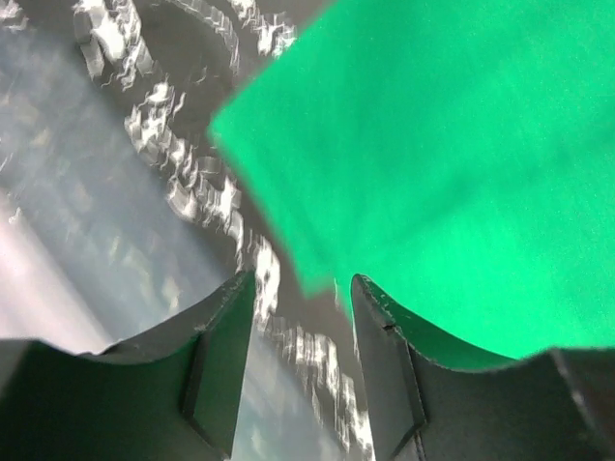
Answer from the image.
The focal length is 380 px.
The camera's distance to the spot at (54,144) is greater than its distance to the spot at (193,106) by 0.074 m.
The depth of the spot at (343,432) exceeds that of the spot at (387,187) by 0.093 m.
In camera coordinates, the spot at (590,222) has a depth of 0.151 m.
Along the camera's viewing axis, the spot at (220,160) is 0.226 m out.
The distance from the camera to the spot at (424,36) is 0.152 m.
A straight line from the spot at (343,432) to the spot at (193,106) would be 0.248 m long.
